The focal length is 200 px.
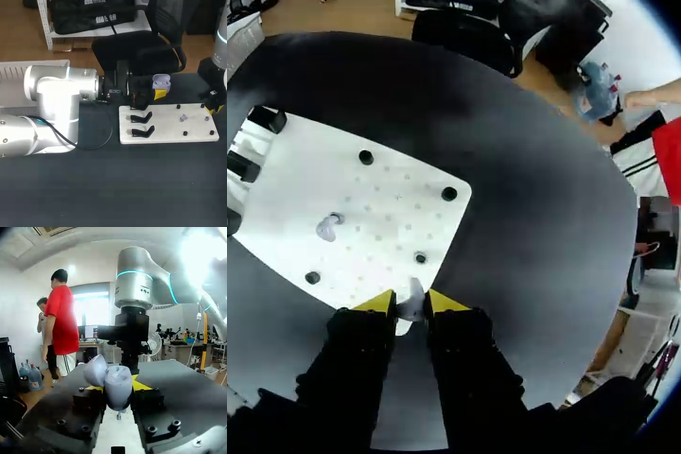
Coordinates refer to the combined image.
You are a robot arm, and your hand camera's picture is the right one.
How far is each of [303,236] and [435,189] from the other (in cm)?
13.2

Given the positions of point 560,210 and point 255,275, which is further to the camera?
point 560,210

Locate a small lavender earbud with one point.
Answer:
(411, 306)

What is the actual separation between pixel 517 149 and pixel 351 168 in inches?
6.99

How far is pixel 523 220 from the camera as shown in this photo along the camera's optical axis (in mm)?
206

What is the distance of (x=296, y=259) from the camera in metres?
0.143

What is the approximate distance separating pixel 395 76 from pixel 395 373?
0.335 metres

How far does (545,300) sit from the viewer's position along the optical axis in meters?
0.214

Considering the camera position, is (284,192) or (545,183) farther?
(545,183)

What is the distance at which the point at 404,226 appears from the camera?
17.0cm

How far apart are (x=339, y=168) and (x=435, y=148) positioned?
0.094m

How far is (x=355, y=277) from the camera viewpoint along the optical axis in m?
0.158

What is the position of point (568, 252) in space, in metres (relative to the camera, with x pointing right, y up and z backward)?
(0.148, -0.032, -0.224)

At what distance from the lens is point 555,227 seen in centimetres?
21.9

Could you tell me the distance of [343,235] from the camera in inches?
6.14

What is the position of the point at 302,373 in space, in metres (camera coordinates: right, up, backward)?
(-0.169, -0.184, -0.138)

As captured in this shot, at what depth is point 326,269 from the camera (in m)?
0.151

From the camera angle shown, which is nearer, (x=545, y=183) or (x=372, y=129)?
(x=372, y=129)
